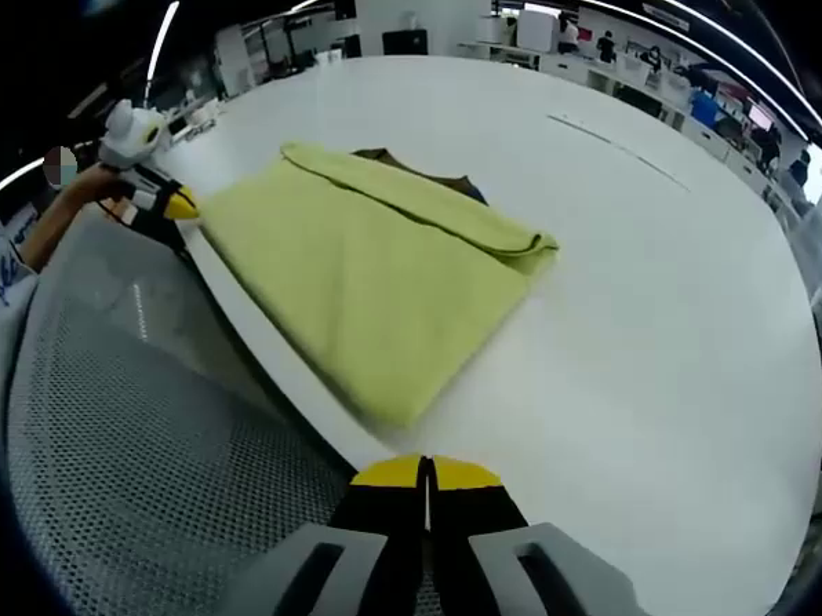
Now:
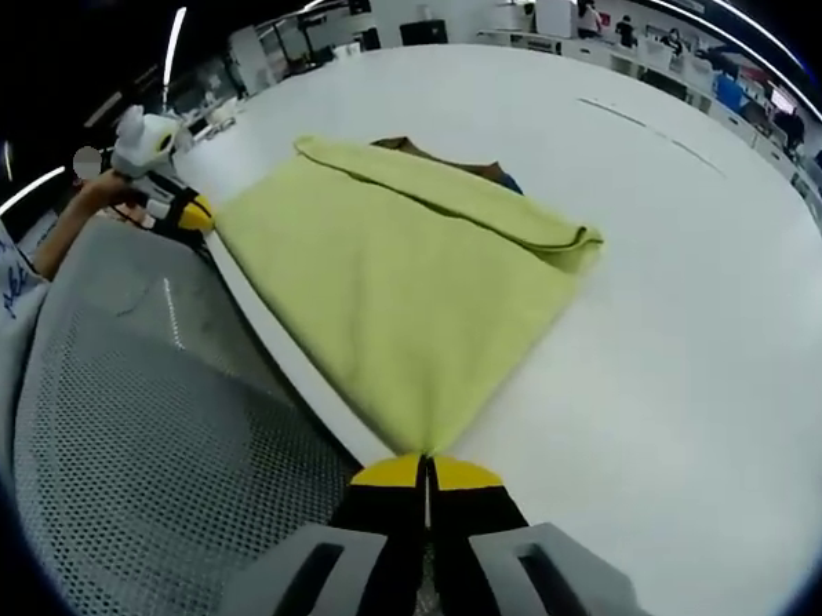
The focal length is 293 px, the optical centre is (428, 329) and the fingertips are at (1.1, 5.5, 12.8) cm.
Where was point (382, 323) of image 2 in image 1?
[353, 318]
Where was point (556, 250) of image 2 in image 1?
[515, 254]
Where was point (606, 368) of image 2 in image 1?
[557, 362]
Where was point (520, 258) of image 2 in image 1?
[483, 262]
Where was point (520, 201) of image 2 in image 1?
[485, 212]
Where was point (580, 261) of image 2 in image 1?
[536, 265]
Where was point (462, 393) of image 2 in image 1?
[425, 381]
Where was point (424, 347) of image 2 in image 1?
[390, 341]
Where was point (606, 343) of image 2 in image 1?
[557, 339]
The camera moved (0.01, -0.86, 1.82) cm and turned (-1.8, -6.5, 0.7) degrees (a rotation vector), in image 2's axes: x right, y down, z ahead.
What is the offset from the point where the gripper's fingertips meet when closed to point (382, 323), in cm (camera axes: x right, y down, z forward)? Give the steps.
Same point in image 1: (353, 318)
Lens distortion: small
Without the rotation = (353, 318) rotated by (1.8, 6.5, -0.7) degrees = (387, 310)
Parallax in y = 310 − 323 = -13 px
Pixels from centre = 310 − 329 = -19 px
Depth = (focal length × move down − pixels from centre × move ahead) / parallax = (293 × (-0.86) − (-19) × 1.82) / (-13) = (-251.98 − (-34.58)) / (-13) = -217.4 / (-13) = 16.7 cm
Right of the camera = (x − centre x) × depth / focal length = (382 − 428) × 16.7 / 293 = -2.6 cm
Down from the camera = (y − centre y) × depth / focal length = (323 − 329) × 16.7 / 293 = -0.3 cm
From the fingertips = (right, down, depth) − fingertips = (-2.6, -0.3, 16.7) − (1.1, 5.5, 12.8) = (-3.7, -5.8, 3.9) cm
Between the fingers? no
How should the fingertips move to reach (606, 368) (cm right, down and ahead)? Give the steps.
Same point in image 1: (557, 362)
Lens distortion: too large to triangulate
Estimated depth ≈ 13.6 cm
Right of the camera ≈ 9.6 cm
Down from the camera ≈ 2.1 cm
From the fingertips = (right, down, depth) − fingertips = (9.6, 2.1, 13.6) − (1.1, 5.5, 12.8) = (8.5, -3.4, 0.8) cm
Between the fingers? no
